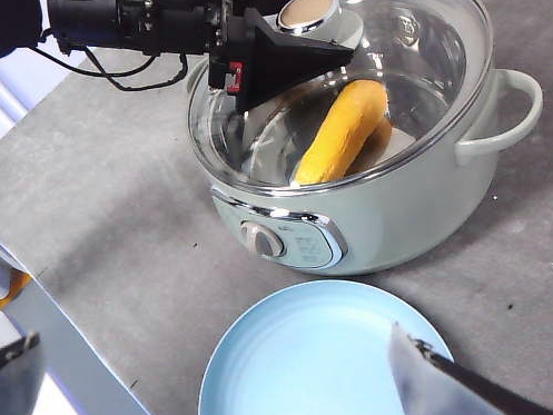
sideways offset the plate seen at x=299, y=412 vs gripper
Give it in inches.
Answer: Measured sideways from the fingers, the position of the plate seen at x=299, y=412 is 2.5 inches to the right.
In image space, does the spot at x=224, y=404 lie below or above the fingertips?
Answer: In the picture, the spot at x=224, y=404 is below the fingertips.
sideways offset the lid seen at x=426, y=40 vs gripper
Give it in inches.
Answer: Measured sideways from the fingers, the position of the lid seen at x=426, y=40 is 6.7 inches to the right.
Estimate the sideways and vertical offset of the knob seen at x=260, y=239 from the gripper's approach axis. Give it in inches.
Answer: To line the gripper up with the knob seen at x=260, y=239 in its own frame, it should move 1.3 inches to the right and 2.5 inches down.
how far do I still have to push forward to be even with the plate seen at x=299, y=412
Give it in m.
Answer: Along where the gripper points, the separation between its tips and the plate seen at x=299, y=412 is 0.209 metres.
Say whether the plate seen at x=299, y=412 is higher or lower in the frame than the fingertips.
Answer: In the frame, the plate seen at x=299, y=412 appears lower than the fingertips.
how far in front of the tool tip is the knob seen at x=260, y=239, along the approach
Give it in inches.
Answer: Depth-wise, along the approach, the knob seen at x=260, y=239 lies in front of the fingers by 10.2 inches.
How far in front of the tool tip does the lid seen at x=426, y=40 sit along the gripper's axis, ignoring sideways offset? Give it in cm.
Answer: The remaining forward travel before the fingers are even with the lid seen at x=426, y=40 is 33.7 centimetres.
